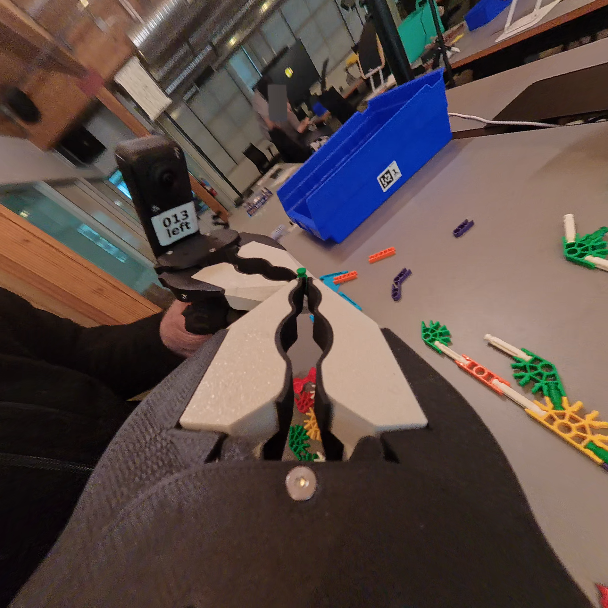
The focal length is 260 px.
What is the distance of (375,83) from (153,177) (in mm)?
3357

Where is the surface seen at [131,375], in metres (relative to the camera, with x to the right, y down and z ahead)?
(-0.236, 0.098, 0.356)

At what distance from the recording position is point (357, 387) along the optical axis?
7.3 cm

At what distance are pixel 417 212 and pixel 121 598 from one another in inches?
17.08

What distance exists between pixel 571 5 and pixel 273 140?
3.634 m

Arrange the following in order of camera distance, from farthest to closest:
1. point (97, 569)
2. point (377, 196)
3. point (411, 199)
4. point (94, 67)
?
1. point (94, 67)
2. point (377, 196)
3. point (411, 199)
4. point (97, 569)

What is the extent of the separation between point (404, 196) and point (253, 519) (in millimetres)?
474

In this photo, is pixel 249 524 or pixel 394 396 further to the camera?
pixel 394 396

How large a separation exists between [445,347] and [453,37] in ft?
9.731

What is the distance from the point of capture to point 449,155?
0.421 meters

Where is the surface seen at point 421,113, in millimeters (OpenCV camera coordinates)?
(185, -297, 403)

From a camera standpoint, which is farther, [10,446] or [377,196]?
[377,196]

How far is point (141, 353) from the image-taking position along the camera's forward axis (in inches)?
13.69

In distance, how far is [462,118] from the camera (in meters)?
0.468

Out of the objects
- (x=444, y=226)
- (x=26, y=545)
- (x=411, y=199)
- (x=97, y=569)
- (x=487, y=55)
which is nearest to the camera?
(x=97, y=569)

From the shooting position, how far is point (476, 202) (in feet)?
1.038

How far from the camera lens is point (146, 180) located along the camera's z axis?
18.6 centimetres

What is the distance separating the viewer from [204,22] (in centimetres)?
386.3

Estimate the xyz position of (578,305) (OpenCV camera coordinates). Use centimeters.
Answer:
(20.2, 0.1, 18.9)

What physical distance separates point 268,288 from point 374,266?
0.792ft

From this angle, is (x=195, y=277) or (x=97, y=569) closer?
(x=97, y=569)

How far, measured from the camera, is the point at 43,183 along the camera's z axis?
3.220 meters

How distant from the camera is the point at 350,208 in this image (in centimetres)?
43.9
